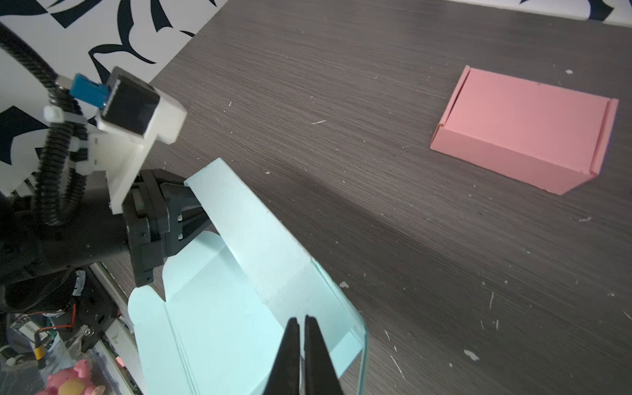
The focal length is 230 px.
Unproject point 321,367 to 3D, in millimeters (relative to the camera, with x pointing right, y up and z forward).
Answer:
(1, -44, 64)

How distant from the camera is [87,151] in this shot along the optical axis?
0.147 meters

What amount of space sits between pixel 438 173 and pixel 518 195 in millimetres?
88

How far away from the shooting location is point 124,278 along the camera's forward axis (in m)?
0.339

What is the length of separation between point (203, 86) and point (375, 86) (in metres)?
0.364

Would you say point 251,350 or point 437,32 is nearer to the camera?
point 251,350

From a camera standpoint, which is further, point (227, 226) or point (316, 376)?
point (227, 226)

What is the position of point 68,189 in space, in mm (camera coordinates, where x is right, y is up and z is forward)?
(-172, 5, 151)

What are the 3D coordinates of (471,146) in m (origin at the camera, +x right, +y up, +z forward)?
(0.188, 0.058, 0.288)

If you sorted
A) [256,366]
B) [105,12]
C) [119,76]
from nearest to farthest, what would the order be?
[119,76]
[256,366]
[105,12]

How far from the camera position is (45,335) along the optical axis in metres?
0.304

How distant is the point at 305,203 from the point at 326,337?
0.737 ft

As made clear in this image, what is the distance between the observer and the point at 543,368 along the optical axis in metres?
0.221

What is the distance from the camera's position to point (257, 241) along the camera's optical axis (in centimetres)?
15.5

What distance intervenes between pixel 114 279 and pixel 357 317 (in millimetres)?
407

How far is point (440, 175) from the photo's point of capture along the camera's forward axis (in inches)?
12.23

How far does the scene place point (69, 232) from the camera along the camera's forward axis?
0.497ft

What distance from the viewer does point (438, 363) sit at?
0.235 meters

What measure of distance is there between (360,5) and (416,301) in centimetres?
54.2

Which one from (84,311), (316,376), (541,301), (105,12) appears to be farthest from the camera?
(105,12)

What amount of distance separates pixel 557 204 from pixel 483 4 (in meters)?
0.362

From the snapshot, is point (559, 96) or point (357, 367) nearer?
point (357, 367)

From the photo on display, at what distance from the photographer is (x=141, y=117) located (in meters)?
0.151
